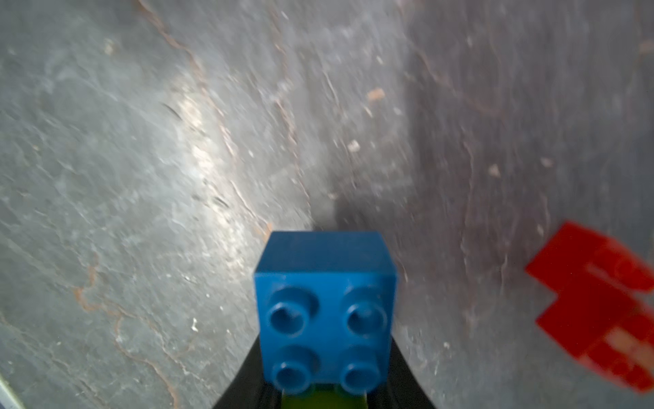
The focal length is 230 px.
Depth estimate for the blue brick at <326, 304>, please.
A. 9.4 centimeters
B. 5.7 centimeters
B
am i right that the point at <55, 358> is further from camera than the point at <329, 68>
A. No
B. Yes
B
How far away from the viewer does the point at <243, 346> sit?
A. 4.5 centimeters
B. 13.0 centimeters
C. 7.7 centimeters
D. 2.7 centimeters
B
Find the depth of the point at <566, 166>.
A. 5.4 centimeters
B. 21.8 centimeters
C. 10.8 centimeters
C
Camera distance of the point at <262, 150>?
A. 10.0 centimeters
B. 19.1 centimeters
A
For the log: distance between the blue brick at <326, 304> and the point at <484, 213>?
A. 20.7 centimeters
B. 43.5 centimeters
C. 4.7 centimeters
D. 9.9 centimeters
D
